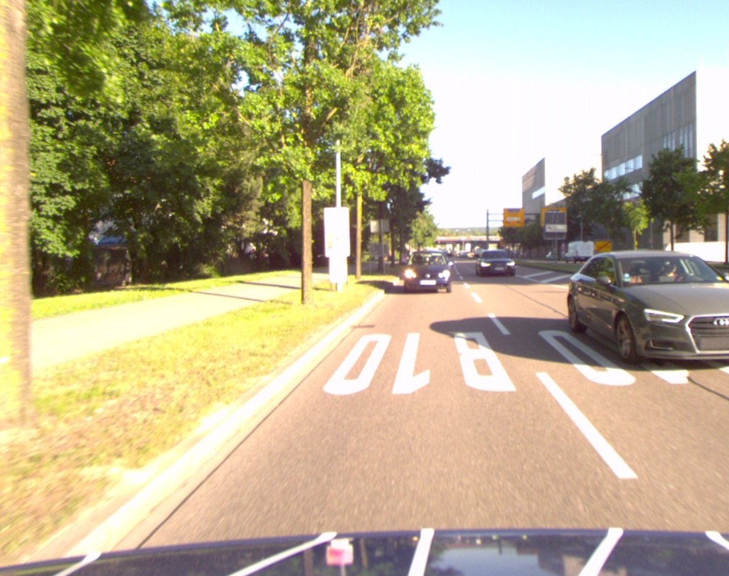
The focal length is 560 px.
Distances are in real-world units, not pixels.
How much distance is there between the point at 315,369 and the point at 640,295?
475 cm

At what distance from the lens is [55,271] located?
26.1 meters

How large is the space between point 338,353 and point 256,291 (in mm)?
11252

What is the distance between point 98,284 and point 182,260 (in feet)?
20.6

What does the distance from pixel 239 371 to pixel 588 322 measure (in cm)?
513

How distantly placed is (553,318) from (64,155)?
46.6 ft

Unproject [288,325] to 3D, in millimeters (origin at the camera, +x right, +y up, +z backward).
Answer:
(-1420, -735, -11511)

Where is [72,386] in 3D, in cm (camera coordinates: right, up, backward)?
(-326, -110, -689)

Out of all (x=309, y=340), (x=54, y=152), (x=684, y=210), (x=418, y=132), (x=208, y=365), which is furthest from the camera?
(x=684, y=210)

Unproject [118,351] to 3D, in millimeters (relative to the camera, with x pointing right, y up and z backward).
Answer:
(-3683, -949, -9153)

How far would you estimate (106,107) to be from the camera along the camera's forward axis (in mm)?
6891

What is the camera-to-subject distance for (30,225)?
16713mm

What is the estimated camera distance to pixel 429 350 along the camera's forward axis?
8960 millimetres

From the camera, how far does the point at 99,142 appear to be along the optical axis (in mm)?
20063

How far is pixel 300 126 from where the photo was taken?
15450 millimetres

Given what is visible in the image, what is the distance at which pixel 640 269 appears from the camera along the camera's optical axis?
903cm

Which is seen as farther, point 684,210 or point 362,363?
point 684,210

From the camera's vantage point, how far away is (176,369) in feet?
25.2

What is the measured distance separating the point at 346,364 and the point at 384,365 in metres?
0.59

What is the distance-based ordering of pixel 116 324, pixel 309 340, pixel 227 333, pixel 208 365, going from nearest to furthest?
pixel 208 365, pixel 309 340, pixel 227 333, pixel 116 324

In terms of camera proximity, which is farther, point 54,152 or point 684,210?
point 684,210

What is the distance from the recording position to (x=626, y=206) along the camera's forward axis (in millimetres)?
59886

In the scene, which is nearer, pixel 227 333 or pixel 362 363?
pixel 362 363
